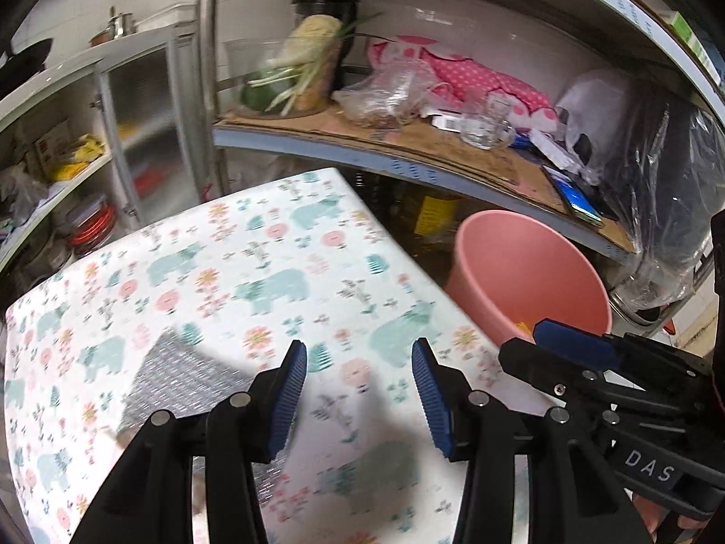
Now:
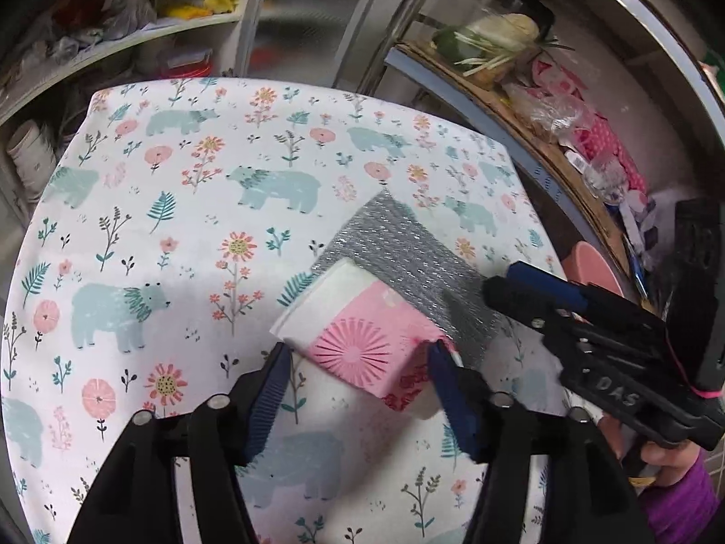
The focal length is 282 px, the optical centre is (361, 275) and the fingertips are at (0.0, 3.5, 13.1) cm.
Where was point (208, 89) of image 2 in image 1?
[60, 284]
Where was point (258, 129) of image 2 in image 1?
[89, 308]
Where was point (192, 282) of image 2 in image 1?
[76, 443]
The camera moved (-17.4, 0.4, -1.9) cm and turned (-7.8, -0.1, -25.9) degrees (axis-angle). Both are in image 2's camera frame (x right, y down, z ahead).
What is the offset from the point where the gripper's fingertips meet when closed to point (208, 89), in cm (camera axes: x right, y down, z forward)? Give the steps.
Same point in image 1: (60, 284)
Lens distortion: too large to triangulate
Depth ~ 19.1 cm
Right of the camera ~ -14.3 cm
Down from the camera ~ -17.3 cm
Offset = (right, down, depth) - fingertips = (-14.3, -17.3, 19.1) - (0.0, 3.5, 13.1) = (-14.3, -20.8, 6.0) cm
Would closing now pinch that exact spot? no
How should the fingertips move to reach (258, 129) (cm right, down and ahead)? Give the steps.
Same point in image 1: (89, 308)
Lens distortion: too large to triangulate
Depth ~ 19.7 cm
Right of the camera ~ -8.4 cm
Down from the camera ~ -11.9 cm
Offset = (right, down, depth) - fingertips = (-8.4, -11.9, 19.7) - (0.0, 3.5, 13.1) = (-8.4, -15.4, 6.6) cm
Would closing now pinch that exact spot? no
